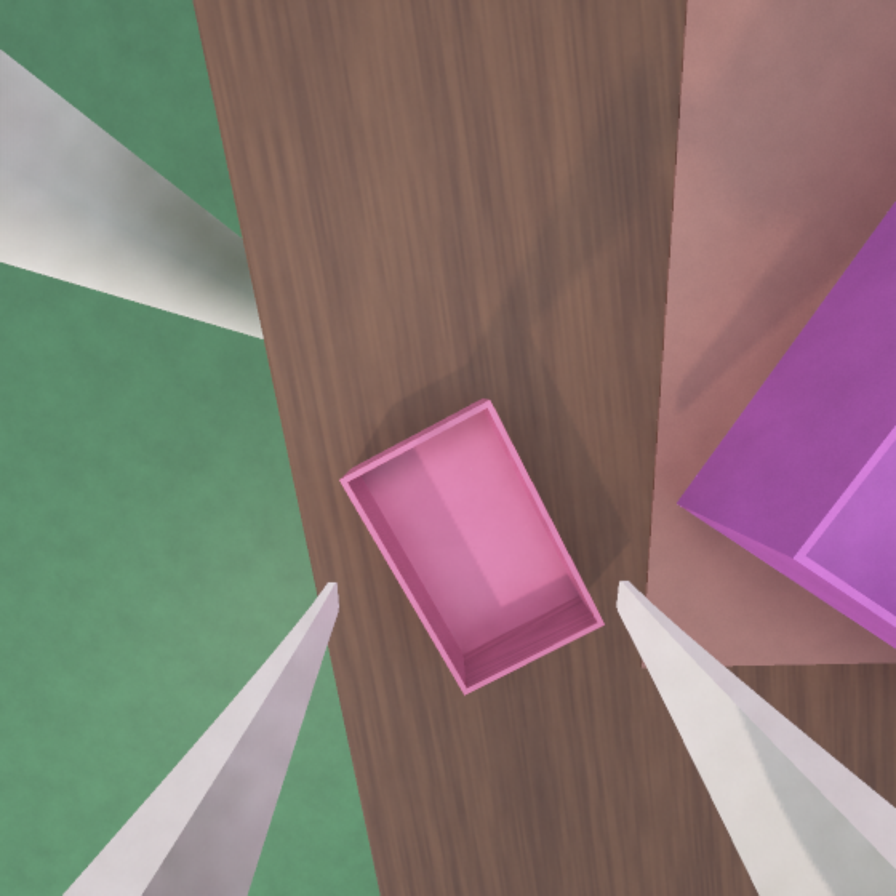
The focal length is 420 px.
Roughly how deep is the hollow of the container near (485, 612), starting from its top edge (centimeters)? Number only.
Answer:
2.5
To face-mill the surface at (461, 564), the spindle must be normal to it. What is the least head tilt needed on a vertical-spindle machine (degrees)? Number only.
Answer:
0
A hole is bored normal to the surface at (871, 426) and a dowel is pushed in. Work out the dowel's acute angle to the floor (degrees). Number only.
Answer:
0
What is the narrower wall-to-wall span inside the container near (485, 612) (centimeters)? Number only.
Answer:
6.6
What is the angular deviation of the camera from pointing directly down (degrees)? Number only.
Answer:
8
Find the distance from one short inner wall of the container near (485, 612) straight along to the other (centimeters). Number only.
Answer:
10.8
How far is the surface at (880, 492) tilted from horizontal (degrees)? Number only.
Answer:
0
